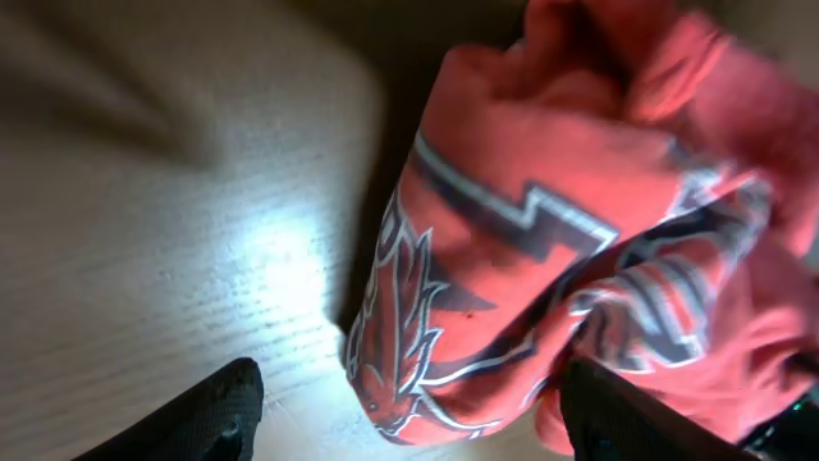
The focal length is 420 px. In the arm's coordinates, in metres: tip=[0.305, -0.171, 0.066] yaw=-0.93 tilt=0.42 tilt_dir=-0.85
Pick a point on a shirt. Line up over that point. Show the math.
Shirt: pixel (538, 243)
Spot straight below the gripper: (329, 243)
Gap right in the picture ≈ 0.044 m
Gap up in the picture ≈ 0.020 m
Picture right, in the arm's axes = (cos(yaw), sin(yaw)) = (cos(-0.93), sin(-0.93)) = (0.598, -0.802)
Picture up, in the arm's axes = (-sin(yaw), cos(yaw)) = (0.802, 0.598)
Move = gap right × picture right + gap up × picture up = 0.044 × (0.598, -0.802) + 0.020 × (0.802, 0.598) = (0.042, -0.023) m
Goal = tip + move = (0.305, -0.171) + (0.042, -0.023) = (0.347, -0.194) m
Distance to move = √(0.042² + (-0.023)²) = 0.048 m
Lined up before the move (within 0.02 m)? 0.048 ≥ 0.02, so no
